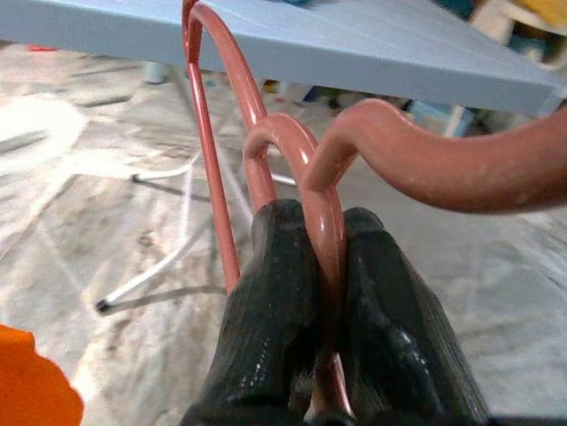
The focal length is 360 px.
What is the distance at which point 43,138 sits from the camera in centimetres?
126.9

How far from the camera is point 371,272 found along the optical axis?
63 millimetres

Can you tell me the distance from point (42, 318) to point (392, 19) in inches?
37.02

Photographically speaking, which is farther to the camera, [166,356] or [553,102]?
[166,356]

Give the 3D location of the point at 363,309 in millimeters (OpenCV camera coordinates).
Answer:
(13, 17, 60)

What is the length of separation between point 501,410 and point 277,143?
41.86 inches

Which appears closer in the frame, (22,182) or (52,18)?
(52,18)

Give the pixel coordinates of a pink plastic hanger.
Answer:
[261, 151]

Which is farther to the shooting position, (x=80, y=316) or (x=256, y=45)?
(x=80, y=316)

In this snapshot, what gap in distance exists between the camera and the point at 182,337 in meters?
0.855

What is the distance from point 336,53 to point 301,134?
318 millimetres

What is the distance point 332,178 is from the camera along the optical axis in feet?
0.223

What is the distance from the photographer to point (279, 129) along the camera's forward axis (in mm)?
81

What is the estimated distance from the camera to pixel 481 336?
39.68 inches

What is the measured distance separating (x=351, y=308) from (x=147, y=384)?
0.849 metres

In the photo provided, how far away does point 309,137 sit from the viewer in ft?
0.242

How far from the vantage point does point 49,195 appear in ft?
3.543

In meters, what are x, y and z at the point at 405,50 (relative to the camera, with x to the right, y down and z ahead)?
(0.136, -0.178, 0.400)
